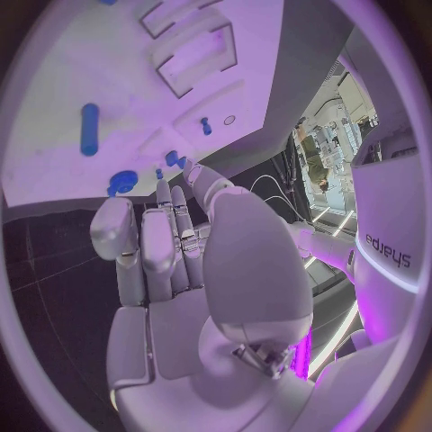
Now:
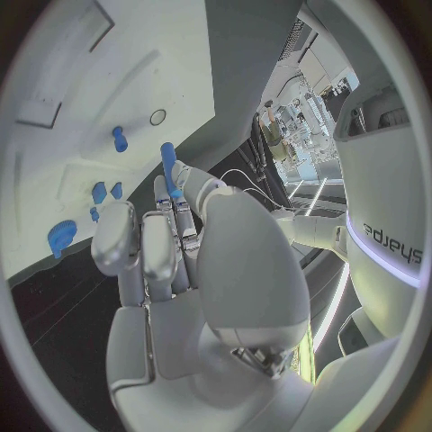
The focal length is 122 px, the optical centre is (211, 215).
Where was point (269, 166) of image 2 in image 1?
[298, 181]
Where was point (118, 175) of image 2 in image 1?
[187, 150]
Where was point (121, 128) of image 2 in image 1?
[207, 119]
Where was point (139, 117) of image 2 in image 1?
[219, 116]
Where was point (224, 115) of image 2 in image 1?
[268, 129]
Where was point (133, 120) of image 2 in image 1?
[215, 117]
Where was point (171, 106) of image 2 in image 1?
[239, 115]
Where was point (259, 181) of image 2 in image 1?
[287, 193]
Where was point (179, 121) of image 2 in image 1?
[239, 126]
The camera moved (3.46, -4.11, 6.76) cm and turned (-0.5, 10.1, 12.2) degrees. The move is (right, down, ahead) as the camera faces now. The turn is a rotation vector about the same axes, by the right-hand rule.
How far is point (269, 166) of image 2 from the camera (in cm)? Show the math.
In image 1: (298, 181)
Lens distortion: too large to triangulate
Depth by eye ≈ 136.9 cm
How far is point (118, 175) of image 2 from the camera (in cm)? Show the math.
In image 1: (187, 150)
Lens distortion: too large to triangulate
Depth by eye ≈ 15.6 cm
